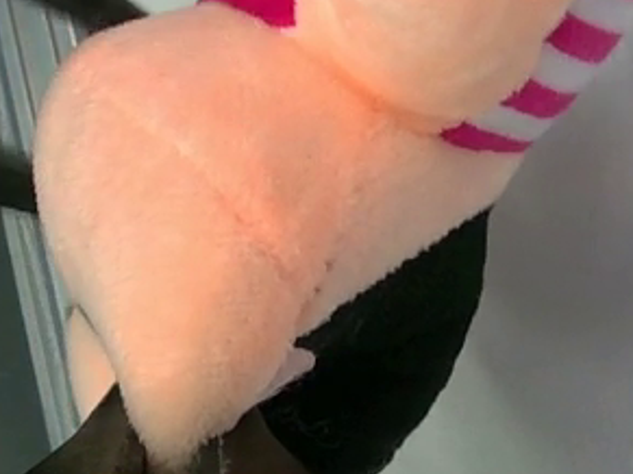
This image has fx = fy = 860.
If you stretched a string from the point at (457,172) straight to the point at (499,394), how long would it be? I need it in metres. 0.142m
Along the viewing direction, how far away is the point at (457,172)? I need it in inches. 5.5in
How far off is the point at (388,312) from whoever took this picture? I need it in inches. 6.1in
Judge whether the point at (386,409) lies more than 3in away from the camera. yes
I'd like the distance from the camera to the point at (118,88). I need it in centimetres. 11.8cm
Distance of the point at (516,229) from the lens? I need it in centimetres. 26.4cm
